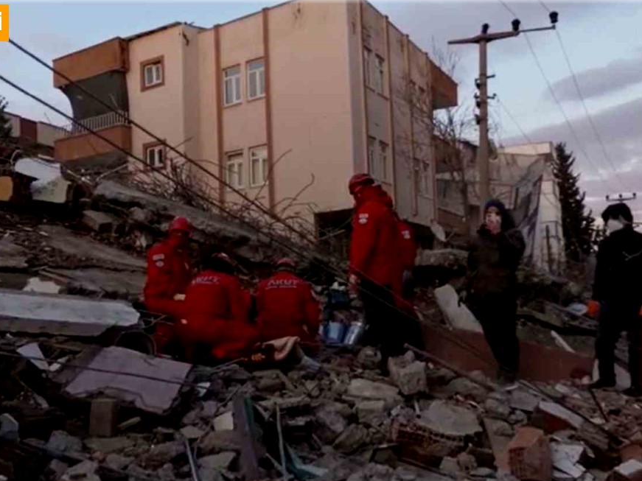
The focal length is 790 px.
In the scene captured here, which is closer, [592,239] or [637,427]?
[637,427]

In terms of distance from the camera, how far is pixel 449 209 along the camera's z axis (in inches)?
1130

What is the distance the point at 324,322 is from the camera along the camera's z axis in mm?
8163

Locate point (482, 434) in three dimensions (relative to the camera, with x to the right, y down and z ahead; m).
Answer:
(0.99, 1.19, 4.86)

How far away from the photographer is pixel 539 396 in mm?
5802

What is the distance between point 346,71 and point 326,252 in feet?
38.0

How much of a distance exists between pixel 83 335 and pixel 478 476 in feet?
9.74

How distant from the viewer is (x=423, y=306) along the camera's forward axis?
10.3 metres

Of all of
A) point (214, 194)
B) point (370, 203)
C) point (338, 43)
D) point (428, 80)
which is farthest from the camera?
point (428, 80)

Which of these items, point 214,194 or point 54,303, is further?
point 214,194

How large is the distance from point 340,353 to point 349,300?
73.3 inches

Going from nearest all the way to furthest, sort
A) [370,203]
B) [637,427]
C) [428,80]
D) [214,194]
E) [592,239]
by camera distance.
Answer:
[637,427], [370,203], [592,239], [214,194], [428,80]

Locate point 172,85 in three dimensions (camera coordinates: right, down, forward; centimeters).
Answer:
(-448, -470, 2386)

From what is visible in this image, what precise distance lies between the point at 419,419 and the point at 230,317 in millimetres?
1930

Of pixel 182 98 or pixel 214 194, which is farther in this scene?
pixel 182 98

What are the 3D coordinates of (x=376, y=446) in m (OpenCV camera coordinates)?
(0.32, 1.20, 4.60)

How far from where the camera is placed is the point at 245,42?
23.2 m

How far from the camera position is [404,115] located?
987 inches

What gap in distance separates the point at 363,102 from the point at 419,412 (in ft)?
57.1

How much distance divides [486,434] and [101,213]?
918cm

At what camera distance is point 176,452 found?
4149 millimetres

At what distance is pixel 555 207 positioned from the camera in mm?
48327

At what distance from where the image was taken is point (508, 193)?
28.8 meters
